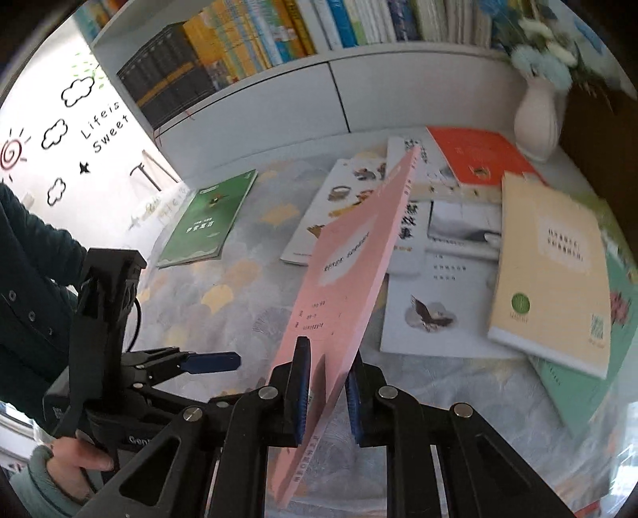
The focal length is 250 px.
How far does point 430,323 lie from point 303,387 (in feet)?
0.487

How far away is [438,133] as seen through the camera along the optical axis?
0.344 meters

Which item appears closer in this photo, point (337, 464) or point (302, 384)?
point (302, 384)

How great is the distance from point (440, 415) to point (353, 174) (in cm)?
33.7

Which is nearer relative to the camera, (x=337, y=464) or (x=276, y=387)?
(x=276, y=387)

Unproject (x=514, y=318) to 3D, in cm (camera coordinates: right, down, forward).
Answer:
(15.4, 3.0, 15.2)

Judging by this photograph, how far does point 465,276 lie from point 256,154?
0.507 metres

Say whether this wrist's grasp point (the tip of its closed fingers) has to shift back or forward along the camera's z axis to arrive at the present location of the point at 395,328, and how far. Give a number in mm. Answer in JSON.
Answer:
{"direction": "forward", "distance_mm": 73}

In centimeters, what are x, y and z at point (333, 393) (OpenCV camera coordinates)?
(0.5, 4.6, 9.5)

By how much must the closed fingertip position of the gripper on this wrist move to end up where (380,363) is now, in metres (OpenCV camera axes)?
(0.047, 0.033, 0.065)

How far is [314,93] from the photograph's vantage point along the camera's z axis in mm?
386

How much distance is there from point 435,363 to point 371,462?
9.7 cm

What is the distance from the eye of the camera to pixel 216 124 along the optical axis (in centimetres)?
45.3

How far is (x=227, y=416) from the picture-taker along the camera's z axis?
2.68 inches

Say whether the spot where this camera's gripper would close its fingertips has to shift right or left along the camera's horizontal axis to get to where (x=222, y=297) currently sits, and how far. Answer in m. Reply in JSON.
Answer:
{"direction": "left", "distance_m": 0.125}

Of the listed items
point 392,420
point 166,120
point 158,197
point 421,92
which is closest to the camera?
point 392,420

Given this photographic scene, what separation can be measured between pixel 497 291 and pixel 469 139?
0.310 m

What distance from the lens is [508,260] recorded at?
6.86 inches

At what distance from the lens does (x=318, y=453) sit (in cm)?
16.9

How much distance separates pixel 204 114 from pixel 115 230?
4.342 ft

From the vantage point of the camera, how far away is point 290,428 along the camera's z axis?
0.212 feet

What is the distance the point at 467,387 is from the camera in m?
0.160

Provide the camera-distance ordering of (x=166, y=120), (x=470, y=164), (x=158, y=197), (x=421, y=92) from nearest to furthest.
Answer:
1. (x=470, y=164)
2. (x=421, y=92)
3. (x=166, y=120)
4. (x=158, y=197)

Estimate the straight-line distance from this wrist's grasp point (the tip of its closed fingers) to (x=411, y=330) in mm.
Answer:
101

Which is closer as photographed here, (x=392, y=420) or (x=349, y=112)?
(x=392, y=420)

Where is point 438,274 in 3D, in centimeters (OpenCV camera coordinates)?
(10.9, -0.7, 21.4)

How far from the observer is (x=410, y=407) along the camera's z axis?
0.221 ft
